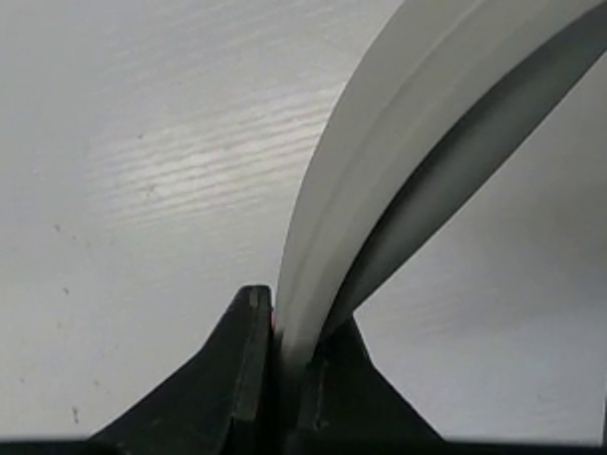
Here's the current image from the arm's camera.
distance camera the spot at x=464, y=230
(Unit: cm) 31.8
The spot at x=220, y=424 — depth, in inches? 3.4
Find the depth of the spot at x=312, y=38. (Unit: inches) 12.8
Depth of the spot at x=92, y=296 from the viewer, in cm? 36.2
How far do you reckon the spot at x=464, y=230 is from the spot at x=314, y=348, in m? 0.218
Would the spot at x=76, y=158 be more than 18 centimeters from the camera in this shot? yes
